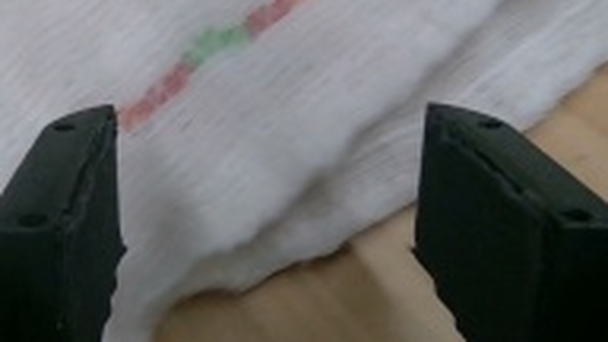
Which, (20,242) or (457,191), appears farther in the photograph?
(457,191)

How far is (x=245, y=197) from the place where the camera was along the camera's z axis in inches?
4.86

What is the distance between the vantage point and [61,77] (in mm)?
126

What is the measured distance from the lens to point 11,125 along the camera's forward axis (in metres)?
0.122

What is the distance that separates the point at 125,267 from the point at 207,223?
16mm

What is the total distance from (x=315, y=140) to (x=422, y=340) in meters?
0.039

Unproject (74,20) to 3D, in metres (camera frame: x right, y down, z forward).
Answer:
(-0.046, -0.030, 0.131)

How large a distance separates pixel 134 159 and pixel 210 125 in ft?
0.050

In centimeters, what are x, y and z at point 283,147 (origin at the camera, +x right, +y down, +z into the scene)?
(-0.4, -0.5, 12.8)

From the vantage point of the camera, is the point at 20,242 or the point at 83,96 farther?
the point at 83,96

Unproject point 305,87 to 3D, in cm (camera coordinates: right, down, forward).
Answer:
(0.0, -1.6, 13.2)

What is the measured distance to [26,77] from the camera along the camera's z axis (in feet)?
0.414

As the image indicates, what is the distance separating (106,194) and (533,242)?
4.7 cm

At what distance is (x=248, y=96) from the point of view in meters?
0.129

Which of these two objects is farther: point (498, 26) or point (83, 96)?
point (498, 26)

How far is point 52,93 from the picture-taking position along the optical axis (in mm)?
125

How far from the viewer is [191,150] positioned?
0.124 m

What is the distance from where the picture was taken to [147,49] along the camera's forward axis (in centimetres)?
12.9

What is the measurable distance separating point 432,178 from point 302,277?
37 millimetres

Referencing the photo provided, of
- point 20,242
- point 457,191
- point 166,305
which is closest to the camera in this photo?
point 20,242

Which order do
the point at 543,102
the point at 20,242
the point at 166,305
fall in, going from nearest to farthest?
the point at 20,242 < the point at 166,305 < the point at 543,102

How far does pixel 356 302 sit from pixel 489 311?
0.136ft

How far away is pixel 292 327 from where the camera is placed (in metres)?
0.119
